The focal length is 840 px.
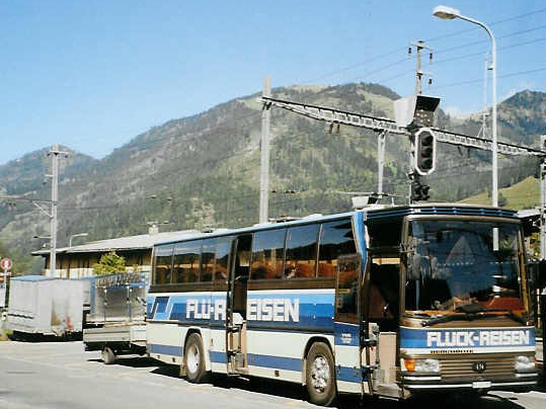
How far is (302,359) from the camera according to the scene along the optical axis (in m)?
16.4

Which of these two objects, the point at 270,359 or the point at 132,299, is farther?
the point at 132,299

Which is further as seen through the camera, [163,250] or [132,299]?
[132,299]

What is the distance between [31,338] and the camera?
46.4 meters

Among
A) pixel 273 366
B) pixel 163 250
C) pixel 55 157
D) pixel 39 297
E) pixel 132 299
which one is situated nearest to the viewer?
pixel 273 366

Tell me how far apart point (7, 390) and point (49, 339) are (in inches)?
1135

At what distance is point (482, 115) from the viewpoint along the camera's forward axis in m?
36.1

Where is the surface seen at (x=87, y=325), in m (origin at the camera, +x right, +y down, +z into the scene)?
(-6.50, 4.26, 29.67)

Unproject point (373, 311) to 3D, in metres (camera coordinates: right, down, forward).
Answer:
(1.77, 1.88, 14.66)

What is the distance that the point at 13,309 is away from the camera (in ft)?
151

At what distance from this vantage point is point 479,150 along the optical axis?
36540mm

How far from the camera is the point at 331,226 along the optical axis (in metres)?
15.8

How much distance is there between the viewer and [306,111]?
111 feet

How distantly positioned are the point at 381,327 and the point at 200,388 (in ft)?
20.2

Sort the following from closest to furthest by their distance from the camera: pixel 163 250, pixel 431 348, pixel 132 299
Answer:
pixel 431 348
pixel 163 250
pixel 132 299

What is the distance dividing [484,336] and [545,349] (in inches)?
298

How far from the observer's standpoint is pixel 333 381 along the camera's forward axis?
1524cm

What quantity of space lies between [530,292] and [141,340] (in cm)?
1469

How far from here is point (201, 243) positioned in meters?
21.4

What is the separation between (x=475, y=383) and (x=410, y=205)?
310 cm

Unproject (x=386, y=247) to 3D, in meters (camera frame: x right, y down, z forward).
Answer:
(1.94, 0.73, 14.17)

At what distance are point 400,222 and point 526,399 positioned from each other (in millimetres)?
5564
